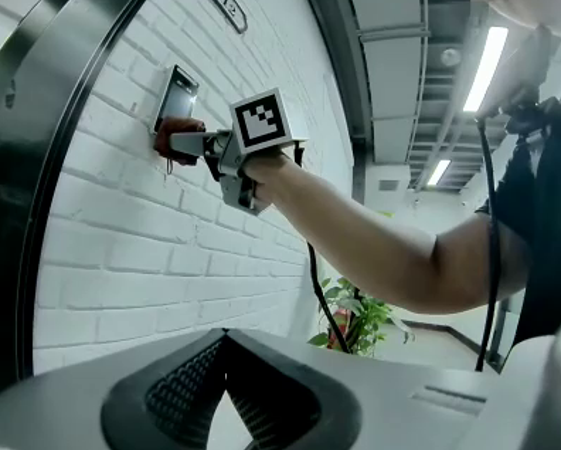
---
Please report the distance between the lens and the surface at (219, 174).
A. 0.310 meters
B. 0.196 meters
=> A.
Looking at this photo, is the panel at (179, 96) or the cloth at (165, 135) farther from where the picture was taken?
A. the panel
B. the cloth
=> A.
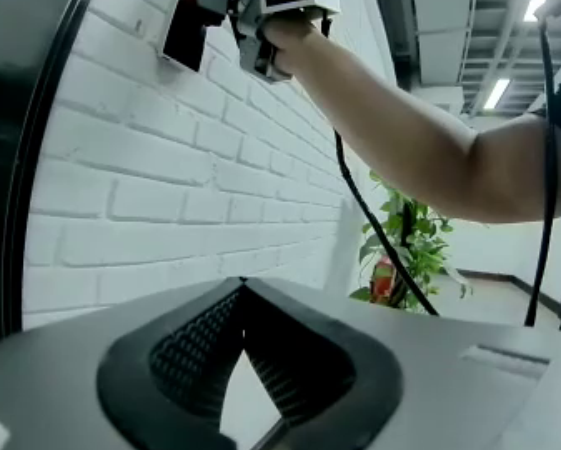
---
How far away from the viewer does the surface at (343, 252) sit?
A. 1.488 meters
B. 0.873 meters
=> A.
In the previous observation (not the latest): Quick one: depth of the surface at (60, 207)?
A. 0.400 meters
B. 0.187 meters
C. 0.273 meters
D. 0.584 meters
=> B.
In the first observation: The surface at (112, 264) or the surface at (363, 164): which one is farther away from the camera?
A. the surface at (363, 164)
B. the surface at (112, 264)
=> A.
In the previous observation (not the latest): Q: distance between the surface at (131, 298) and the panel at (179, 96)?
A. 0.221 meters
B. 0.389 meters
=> B.
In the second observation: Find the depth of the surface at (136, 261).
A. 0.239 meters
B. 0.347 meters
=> B.
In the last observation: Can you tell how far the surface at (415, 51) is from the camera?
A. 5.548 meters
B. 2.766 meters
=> B.
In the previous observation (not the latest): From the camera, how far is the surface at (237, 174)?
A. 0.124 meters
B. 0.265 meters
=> B.
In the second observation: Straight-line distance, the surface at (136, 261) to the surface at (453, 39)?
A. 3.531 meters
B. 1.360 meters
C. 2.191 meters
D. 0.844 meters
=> A.
